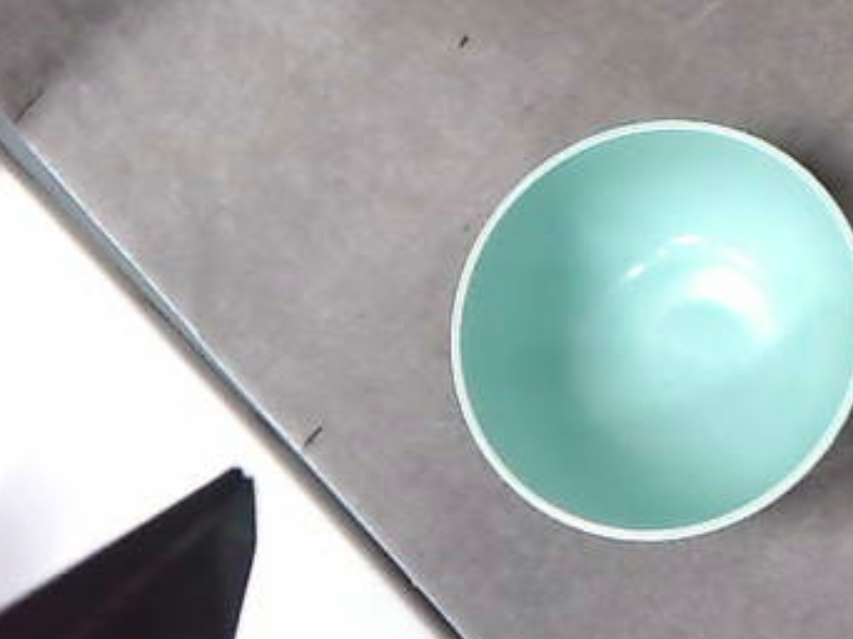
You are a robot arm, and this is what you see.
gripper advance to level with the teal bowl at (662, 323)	0.23 metres
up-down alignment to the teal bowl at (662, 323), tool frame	Down by 0.09 metres
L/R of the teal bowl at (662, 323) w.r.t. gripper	Right
